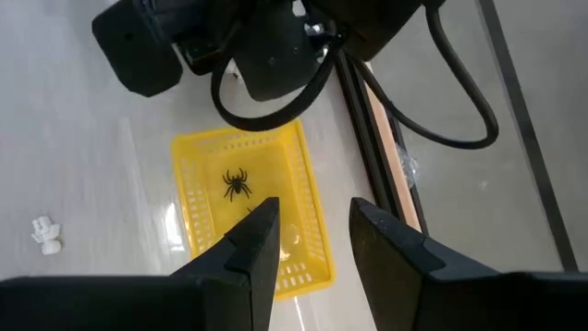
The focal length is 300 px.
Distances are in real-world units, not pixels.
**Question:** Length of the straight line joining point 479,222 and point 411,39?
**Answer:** 0.83 m

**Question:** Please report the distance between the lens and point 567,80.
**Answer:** 1.42 m

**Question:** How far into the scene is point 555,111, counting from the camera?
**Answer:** 1.39 m

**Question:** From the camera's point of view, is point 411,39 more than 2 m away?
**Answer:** No

